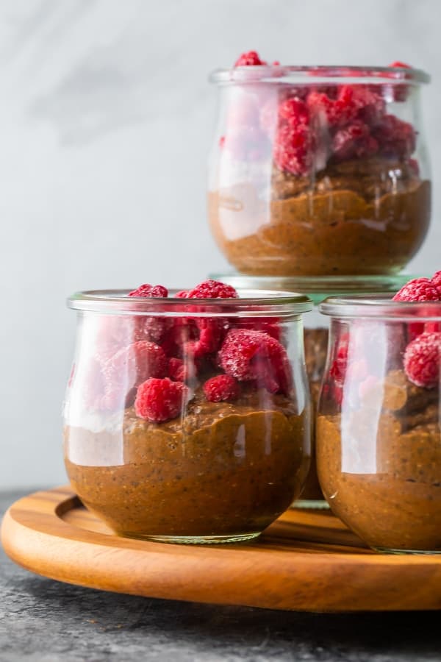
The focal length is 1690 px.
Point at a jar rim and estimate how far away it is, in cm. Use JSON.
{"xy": [186, 306], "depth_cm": 54.6}
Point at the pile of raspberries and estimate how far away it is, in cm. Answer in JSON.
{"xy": [183, 357], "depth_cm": 54.7}
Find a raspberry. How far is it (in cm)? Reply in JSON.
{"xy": [256, 359], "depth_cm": 55.0}
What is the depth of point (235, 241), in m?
0.636
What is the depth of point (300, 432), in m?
0.570
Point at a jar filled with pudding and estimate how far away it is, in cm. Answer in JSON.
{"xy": [187, 411], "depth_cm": 54.3}
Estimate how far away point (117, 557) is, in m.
0.538
